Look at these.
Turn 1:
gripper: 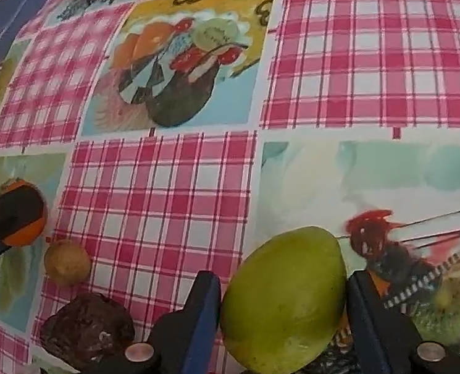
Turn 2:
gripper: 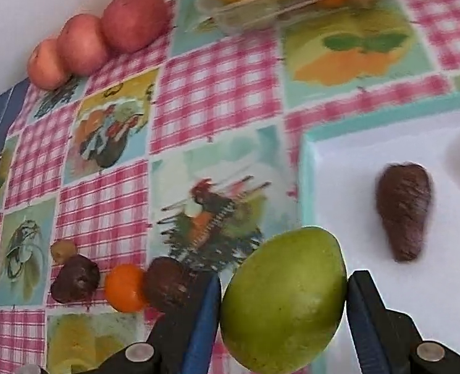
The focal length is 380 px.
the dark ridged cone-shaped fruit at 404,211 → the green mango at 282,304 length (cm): 11.8
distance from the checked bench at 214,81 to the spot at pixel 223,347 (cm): 22.1
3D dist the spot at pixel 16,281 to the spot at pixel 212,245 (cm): 24.8
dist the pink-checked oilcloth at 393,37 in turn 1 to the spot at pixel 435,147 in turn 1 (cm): 6.3
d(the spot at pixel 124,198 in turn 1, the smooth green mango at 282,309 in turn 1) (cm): 12.0
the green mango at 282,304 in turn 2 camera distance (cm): 10.0
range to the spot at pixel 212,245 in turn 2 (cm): 26.6
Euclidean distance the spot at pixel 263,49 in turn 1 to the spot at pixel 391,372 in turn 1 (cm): 16.8
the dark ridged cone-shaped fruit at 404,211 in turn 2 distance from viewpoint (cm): 18.6
